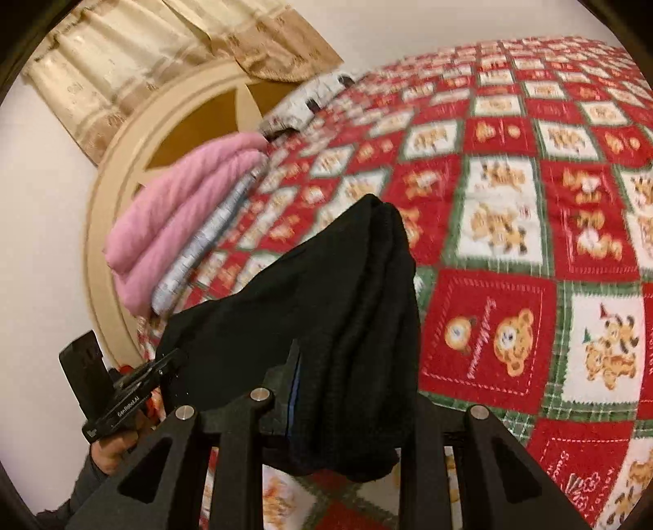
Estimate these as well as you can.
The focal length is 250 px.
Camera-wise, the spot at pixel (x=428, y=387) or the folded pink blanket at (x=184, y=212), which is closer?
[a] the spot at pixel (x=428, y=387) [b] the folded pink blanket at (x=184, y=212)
a
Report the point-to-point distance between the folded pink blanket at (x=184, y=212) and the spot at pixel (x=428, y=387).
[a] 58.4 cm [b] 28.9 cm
a
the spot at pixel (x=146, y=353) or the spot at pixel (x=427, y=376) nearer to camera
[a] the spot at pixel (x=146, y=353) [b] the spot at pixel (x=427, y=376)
b
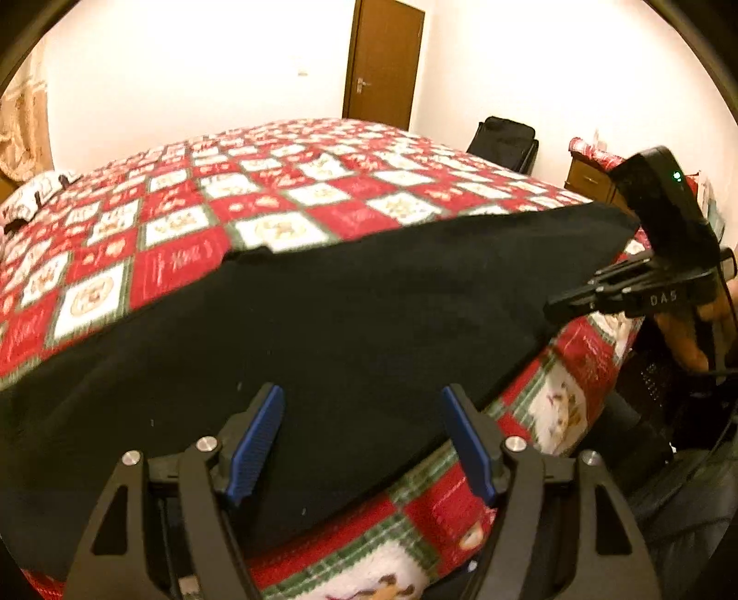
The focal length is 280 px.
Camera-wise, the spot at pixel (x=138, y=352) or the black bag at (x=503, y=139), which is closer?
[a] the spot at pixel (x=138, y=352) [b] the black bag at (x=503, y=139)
a
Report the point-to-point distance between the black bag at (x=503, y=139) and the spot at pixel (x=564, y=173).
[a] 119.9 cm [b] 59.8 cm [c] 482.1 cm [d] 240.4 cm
b
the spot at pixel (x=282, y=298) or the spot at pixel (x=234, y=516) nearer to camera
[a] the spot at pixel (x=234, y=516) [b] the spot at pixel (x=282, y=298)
a
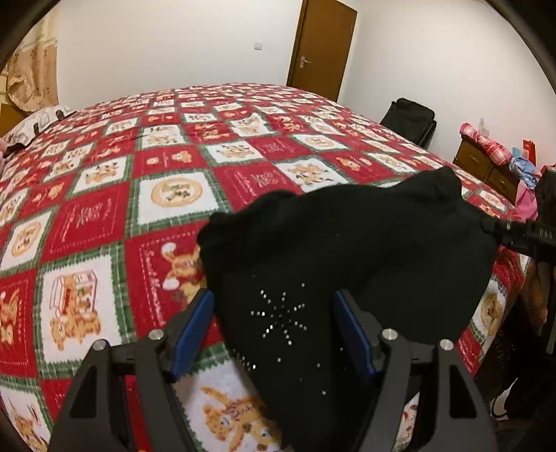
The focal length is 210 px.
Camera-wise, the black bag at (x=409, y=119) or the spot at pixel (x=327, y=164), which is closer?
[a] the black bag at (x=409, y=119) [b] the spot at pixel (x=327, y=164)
b
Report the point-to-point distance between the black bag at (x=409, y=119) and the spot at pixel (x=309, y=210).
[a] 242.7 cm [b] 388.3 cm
a
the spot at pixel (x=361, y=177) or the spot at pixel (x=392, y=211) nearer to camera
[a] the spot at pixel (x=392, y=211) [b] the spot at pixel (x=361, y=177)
a
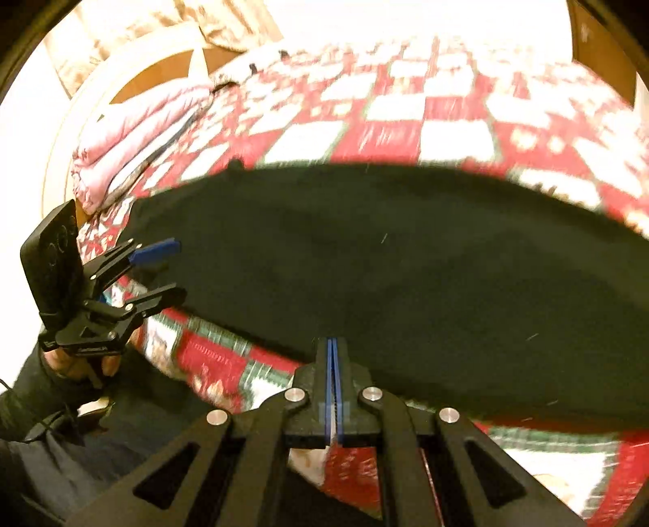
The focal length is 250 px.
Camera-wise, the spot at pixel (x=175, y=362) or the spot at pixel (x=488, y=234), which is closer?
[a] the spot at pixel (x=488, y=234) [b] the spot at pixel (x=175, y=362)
a
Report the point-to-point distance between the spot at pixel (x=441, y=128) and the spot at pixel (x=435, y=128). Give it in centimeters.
0.7 cm.
